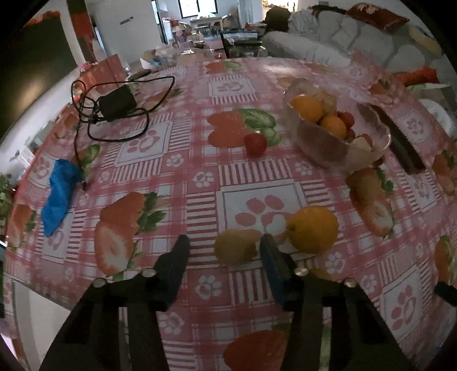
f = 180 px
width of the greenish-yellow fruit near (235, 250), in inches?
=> 1.1 in
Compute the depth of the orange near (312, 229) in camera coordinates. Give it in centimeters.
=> 10.0 cm
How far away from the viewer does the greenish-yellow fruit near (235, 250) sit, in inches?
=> 4.1 in
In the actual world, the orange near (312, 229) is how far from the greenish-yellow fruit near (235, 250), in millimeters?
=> 51 mm
